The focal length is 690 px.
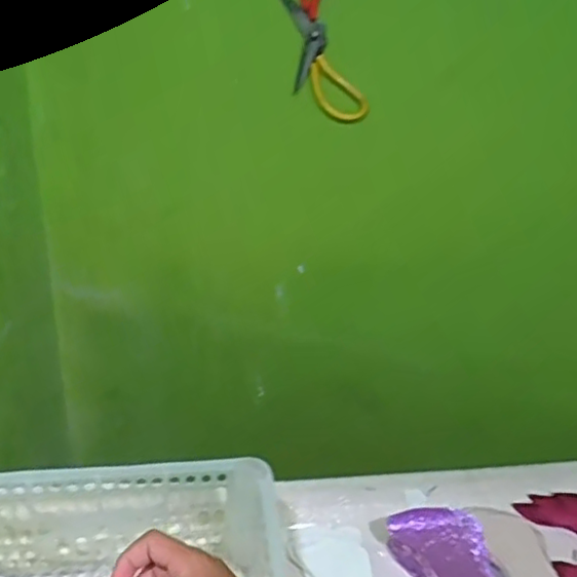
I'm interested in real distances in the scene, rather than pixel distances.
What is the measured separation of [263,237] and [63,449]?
0.637 metres

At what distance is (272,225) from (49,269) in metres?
0.411

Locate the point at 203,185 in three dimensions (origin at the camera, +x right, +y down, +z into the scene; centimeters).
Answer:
(-13.7, -16.7, 112.1)

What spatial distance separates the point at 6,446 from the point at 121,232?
44.5cm

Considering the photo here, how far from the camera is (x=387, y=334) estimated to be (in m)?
1.256

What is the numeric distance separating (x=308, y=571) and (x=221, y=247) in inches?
24.23

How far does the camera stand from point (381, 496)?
0.798 meters

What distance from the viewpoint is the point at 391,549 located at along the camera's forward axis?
736mm

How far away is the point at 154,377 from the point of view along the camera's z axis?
53.37 inches

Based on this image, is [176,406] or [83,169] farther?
[176,406]

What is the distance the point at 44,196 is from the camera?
115.3 cm

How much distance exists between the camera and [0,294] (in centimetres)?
113.0

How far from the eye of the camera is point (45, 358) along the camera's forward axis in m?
1.313

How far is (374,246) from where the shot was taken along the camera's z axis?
111.8 centimetres

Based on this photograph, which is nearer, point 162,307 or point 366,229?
point 366,229

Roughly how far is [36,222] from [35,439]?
1.444 feet

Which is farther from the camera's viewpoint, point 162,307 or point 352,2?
point 162,307

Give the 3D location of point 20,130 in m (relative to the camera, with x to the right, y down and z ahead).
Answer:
(-0.415, -0.243, 1.079)

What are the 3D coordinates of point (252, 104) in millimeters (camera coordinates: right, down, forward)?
(-54, -272, 1024)

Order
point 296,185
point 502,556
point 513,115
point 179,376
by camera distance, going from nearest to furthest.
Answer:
1. point 502,556
2. point 513,115
3. point 296,185
4. point 179,376

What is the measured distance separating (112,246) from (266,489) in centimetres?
68.9

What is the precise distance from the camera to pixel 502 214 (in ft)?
3.308

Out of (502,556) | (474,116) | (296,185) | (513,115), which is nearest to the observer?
(502,556)
